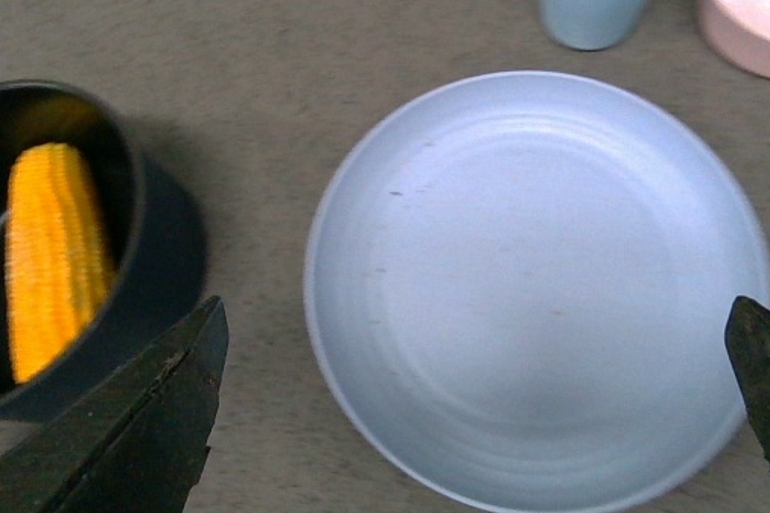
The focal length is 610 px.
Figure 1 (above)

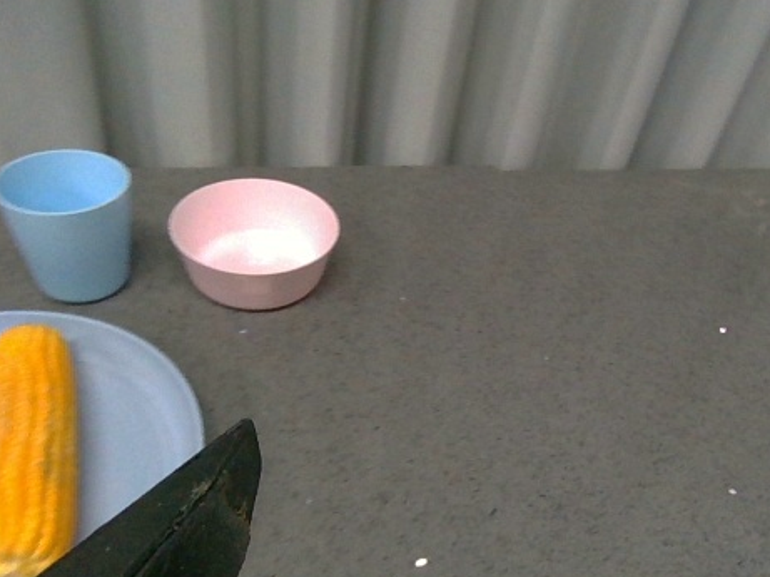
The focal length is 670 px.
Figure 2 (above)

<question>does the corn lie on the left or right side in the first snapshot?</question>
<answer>left</answer>
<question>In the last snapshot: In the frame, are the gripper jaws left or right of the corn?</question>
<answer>right</answer>
